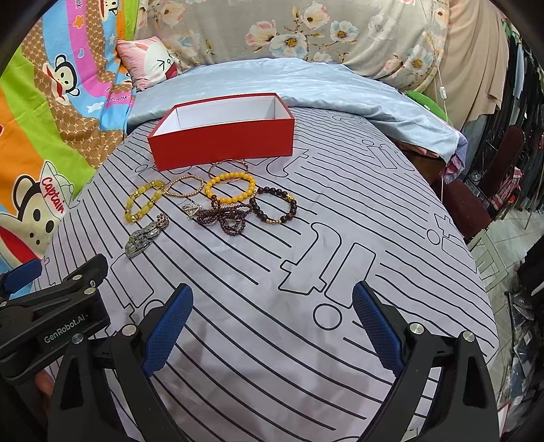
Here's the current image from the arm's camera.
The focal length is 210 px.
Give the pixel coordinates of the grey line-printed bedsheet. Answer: x=340, y=340
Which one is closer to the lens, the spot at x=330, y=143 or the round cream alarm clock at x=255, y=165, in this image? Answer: Can't see any round cream alarm clock.
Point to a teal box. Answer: Teal box not visible.
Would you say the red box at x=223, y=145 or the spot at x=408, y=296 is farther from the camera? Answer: red box at x=223, y=145
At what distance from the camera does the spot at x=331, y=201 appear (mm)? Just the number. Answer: 264
